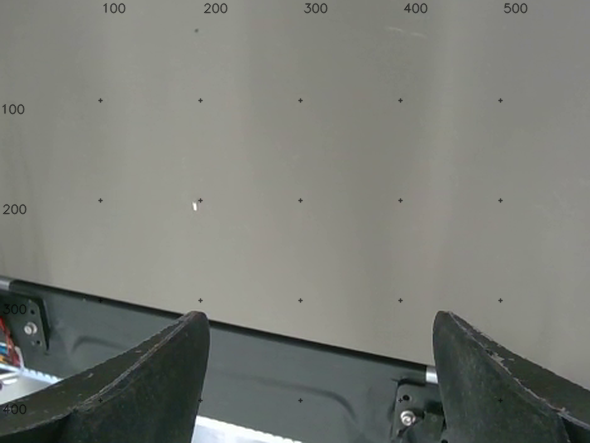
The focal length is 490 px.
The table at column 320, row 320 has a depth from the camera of forty-six centimetres.
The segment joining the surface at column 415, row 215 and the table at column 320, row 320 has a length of fourteen centimetres.
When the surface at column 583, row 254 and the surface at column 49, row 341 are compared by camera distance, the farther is the surface at column 49, row 341.
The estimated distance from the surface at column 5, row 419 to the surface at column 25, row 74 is forty-nine centimetres.
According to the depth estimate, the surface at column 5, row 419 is seven centimetres from the camera.
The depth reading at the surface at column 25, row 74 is forty-nine centimetres.
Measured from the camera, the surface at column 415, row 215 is forty centimetres away.
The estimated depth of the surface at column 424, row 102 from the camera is thirty-seven centimetres.
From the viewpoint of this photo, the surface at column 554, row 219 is thirty-six centimetres away.
